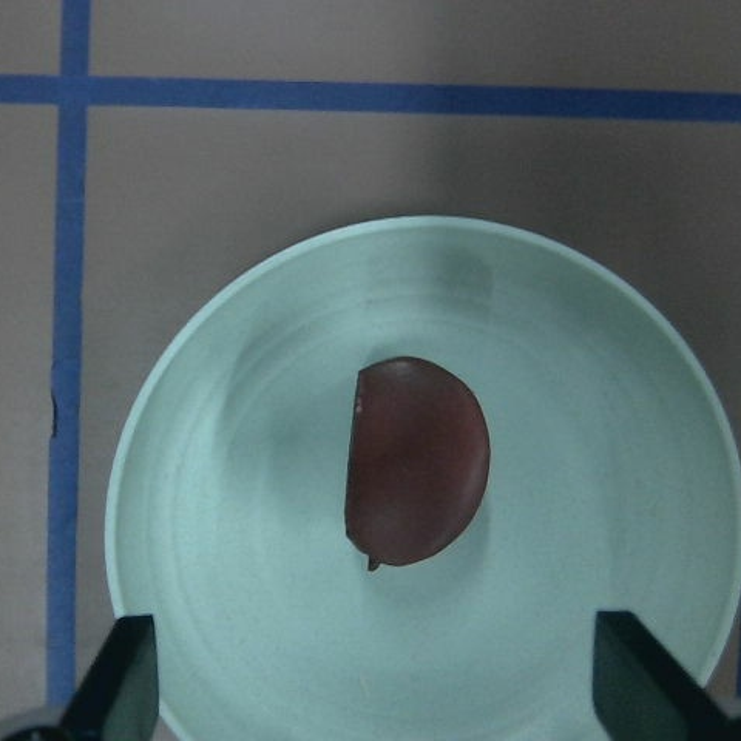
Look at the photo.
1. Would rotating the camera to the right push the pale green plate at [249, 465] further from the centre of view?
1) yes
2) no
1
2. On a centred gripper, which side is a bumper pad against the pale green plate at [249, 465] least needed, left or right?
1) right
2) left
1
